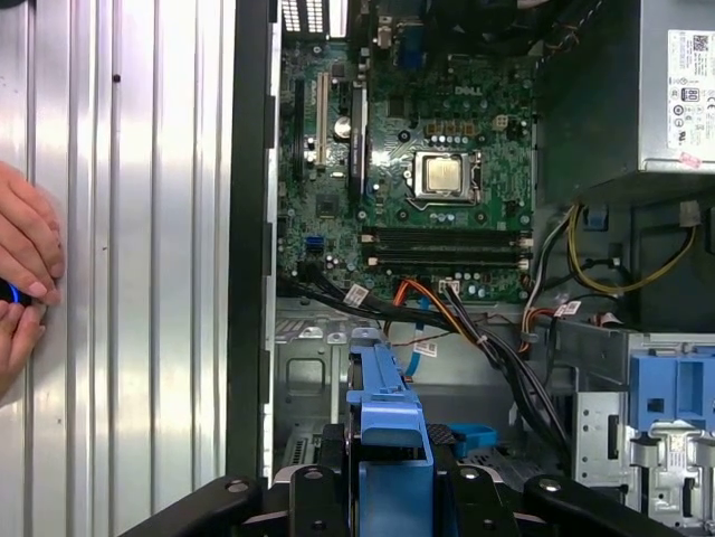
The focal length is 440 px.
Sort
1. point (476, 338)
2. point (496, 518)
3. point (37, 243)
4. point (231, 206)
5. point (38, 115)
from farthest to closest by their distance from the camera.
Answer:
1. point (38, 115)
2. point (37, 243)
3. point (476, 338)
4. point (231, 206)
5. point (496, 518)

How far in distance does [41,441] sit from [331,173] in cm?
38.1

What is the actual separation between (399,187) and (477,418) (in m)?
0.243

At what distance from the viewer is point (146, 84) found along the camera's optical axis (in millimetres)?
433

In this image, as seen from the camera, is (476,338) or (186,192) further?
(186,192)

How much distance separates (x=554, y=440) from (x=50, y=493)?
46.1 cm

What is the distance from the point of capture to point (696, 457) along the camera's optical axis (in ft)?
0.930

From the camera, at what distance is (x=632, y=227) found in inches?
17.39

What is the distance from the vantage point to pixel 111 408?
1.404ft

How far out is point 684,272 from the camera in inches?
14.40

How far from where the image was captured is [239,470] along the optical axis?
0.850 feet

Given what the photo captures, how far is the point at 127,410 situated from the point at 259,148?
1.029ft

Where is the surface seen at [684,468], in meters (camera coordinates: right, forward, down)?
(0.214, 0.284, 0.125)

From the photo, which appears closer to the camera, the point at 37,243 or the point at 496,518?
the point at 496,518

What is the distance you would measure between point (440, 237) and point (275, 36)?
22.8 cm

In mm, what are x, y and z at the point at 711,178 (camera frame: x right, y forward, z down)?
(242, 298, -66)

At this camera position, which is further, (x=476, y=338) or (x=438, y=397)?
(x=438, y=397)

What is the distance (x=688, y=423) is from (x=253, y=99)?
1.114ft

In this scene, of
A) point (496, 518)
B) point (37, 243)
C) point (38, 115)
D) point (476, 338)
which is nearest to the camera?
point (496, 518)

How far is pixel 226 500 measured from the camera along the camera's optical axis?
0.333ft

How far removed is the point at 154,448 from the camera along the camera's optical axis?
0.430m

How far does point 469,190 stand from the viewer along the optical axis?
42.5 cm

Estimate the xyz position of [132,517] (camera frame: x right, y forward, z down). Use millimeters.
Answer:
(-219, 429, 238)
